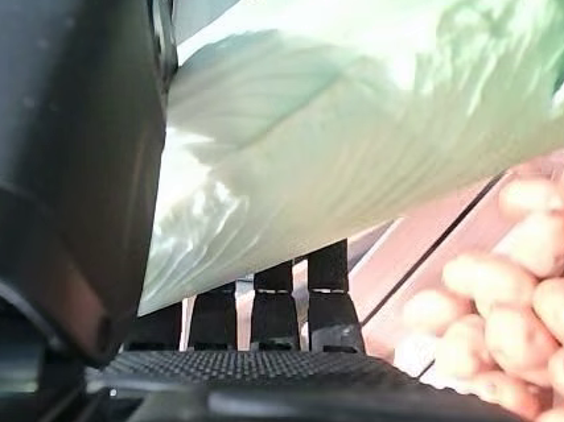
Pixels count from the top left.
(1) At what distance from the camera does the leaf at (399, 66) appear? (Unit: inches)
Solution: 4.5 inches
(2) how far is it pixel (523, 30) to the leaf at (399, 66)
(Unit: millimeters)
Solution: 32 millimeters
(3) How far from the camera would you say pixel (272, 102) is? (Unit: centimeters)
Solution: 10.7 centimeters
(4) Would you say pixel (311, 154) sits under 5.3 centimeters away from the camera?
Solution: no
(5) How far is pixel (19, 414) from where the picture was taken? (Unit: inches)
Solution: 1.7 inches
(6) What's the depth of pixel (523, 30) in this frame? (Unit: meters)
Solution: 0.114 meters
